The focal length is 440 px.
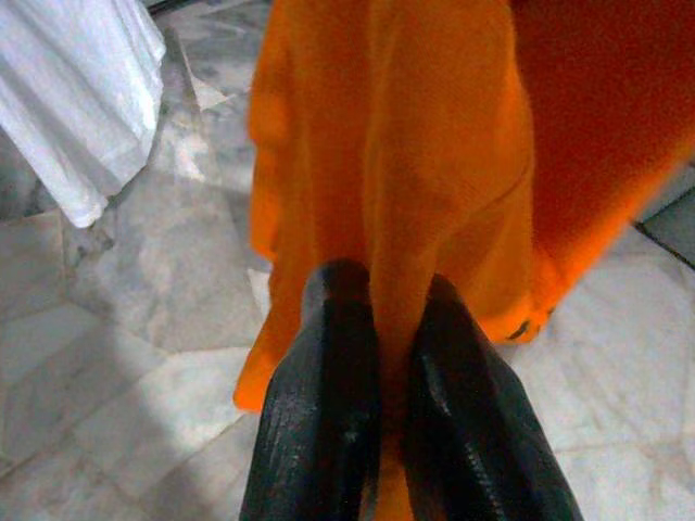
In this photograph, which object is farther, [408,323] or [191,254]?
[191,254]

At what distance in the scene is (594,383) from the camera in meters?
0.744

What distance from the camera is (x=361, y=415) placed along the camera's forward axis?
0.057 metres

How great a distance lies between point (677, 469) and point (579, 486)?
168mm

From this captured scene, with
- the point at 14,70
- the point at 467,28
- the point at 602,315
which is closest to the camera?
the point at 467,28

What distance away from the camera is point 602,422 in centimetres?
71.1

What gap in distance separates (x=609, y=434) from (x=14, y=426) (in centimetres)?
91.7

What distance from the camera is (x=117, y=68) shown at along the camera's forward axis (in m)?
0.738

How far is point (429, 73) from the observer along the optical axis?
0.066 meters

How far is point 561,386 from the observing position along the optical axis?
0.734 m

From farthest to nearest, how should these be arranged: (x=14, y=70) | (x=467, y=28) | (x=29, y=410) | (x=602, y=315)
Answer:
(x=602, y=315)
(x=29, y=410)
(x=14, y=70)
(x=467, y=28)

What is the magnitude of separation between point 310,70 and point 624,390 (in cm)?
85.1

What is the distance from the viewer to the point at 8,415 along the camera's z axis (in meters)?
0.655

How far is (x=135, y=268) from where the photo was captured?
0.775 meters

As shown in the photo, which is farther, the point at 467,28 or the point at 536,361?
the point at 536,361

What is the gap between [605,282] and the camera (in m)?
0.843

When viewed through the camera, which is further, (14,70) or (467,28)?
(14,70)

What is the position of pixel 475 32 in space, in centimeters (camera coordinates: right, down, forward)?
(1.9, -3.4, 6.6)

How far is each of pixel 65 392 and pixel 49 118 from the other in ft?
1.333

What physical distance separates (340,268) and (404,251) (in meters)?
0.015

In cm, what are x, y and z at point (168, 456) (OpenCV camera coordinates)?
(-26.5, 28.9, 63.7)

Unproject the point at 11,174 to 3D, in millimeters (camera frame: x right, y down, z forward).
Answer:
(-663, -165, 855)

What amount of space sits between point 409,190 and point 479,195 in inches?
0.58
